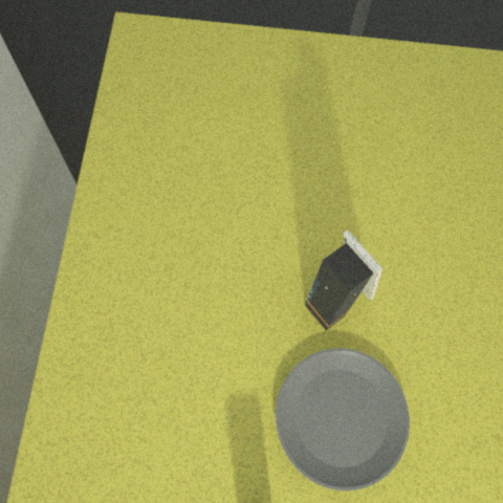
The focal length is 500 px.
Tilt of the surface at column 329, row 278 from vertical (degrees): 0 deg
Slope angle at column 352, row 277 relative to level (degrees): 0 deg
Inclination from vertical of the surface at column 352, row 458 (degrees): 90 deg
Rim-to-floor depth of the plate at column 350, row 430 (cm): 1.1 centimetres
